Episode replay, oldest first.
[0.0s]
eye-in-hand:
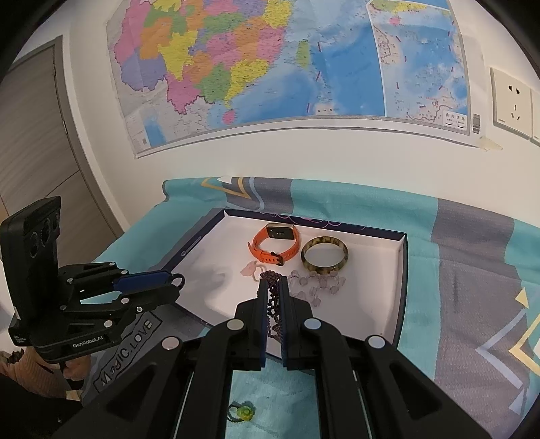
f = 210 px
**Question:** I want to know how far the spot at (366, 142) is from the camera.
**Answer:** 10.4 in

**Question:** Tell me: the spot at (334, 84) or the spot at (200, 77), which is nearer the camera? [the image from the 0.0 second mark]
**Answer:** The spot at (334, 84)

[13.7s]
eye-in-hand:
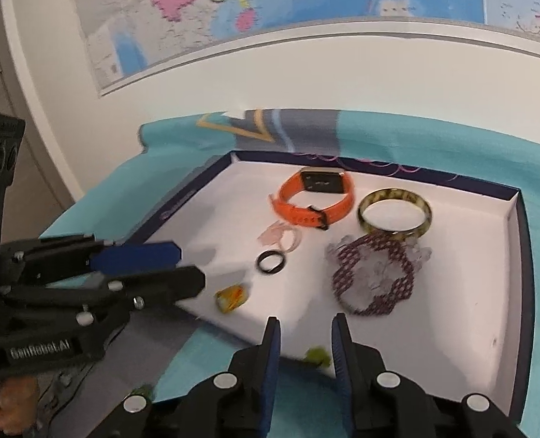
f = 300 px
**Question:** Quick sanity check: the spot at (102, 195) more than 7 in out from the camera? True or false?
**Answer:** True

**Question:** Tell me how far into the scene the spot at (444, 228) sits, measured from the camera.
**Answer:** 8.0 in

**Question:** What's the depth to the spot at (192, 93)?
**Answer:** 18.1 in

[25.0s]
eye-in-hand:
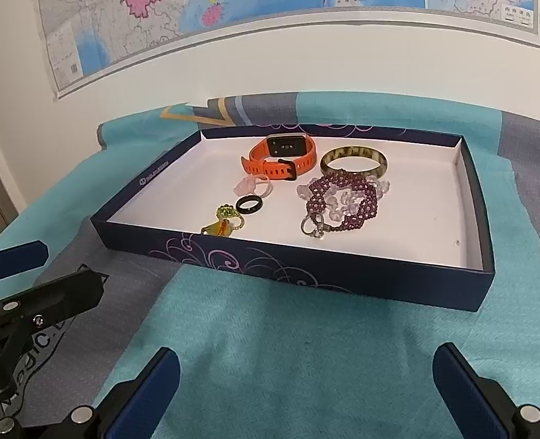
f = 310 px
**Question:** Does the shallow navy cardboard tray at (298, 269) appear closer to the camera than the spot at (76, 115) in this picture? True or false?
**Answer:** True

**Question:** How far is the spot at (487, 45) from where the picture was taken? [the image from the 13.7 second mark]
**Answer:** 7.4 in

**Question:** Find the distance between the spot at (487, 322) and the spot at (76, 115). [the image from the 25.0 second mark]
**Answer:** 32.2 in

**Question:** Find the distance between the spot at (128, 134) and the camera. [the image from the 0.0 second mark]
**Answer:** 22.0 in

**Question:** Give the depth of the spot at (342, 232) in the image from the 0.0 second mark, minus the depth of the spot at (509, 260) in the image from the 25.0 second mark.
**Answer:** 4.3 in

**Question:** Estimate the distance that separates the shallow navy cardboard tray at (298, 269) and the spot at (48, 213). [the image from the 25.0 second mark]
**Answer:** 15.2 in

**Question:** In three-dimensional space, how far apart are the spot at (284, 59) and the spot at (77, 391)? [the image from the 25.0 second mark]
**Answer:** 16.2 in

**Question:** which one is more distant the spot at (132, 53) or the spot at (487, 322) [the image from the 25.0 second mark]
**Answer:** The spot at (132, 53)

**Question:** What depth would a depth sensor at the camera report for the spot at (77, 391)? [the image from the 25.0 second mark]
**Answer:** 5.7 in

